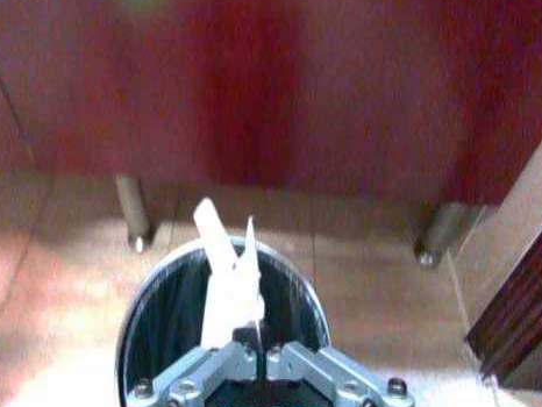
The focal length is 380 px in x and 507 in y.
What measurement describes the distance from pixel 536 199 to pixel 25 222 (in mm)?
930

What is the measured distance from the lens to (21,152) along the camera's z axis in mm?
578

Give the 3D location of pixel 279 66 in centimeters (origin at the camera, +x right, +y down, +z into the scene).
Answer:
(1.0, -13.0, 49.0)

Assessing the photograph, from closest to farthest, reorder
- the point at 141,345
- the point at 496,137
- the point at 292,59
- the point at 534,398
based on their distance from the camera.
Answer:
the point at 141,345 < the point at 292,59 < the point at 496,137 < the point at 534,398

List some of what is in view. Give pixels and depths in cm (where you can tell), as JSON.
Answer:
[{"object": "white tube", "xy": [230, 284]}, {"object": "trash bin", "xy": [168, 318], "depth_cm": 44.7}]

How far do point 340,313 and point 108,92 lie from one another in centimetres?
49.3

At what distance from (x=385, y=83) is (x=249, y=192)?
0.417 metres

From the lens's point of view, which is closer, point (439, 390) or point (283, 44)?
point (283, 44)

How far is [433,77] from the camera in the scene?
19.65 inches

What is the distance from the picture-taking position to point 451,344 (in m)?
0.704

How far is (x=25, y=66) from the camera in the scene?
19.18 inches

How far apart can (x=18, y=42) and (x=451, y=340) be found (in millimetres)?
778

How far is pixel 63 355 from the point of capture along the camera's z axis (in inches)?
25.12

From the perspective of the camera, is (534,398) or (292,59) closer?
(292,59)

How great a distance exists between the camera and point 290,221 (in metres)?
0.826

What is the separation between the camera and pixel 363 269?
2.550 feet

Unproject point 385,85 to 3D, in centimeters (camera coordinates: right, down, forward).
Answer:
(14.6, -11.4, 50.6)

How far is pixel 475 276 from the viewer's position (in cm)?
71.2
